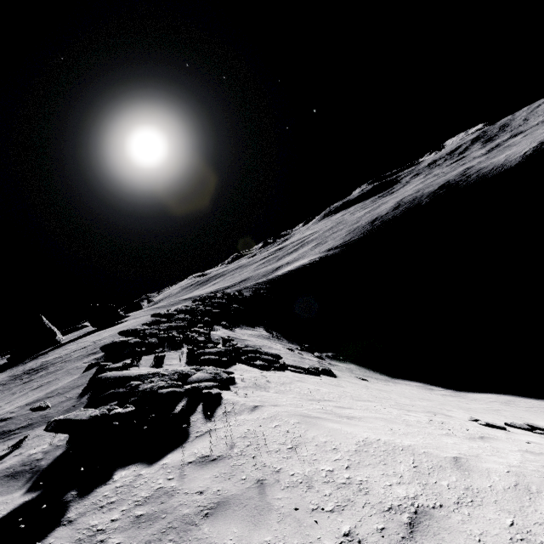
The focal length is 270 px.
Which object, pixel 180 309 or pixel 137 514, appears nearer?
pixel 137 514

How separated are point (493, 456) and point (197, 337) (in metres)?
16.1

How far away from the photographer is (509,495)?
3492 millimetres

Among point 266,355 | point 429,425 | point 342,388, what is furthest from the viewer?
point 266,355

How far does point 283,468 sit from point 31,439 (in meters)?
7.57

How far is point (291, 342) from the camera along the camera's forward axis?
2553 cm

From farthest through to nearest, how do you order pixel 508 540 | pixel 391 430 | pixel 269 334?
pixel 269 334
pixel 391 430
pixel 508 540

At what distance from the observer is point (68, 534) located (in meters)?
3.63

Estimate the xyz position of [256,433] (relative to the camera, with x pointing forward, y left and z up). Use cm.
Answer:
(557, 32, -331)

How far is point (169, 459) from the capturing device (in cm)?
507

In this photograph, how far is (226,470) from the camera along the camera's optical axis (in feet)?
14.9

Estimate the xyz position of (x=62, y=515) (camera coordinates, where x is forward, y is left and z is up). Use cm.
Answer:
(404, 311, -362)

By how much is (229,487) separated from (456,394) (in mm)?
20446

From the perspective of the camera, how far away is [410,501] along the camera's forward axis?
11.7ft

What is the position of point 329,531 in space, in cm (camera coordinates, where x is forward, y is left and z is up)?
(326, -69, -312)

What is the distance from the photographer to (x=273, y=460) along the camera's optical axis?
468 centimetres

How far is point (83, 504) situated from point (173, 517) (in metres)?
1.66

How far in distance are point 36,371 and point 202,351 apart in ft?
59.7

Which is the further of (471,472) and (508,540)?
(471,472)

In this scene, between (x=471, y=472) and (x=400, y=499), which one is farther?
(x=471, y=472)

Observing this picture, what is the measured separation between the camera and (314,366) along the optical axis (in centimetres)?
1762

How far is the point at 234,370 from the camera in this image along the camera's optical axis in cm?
1262

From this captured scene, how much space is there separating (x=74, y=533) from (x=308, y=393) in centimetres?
765
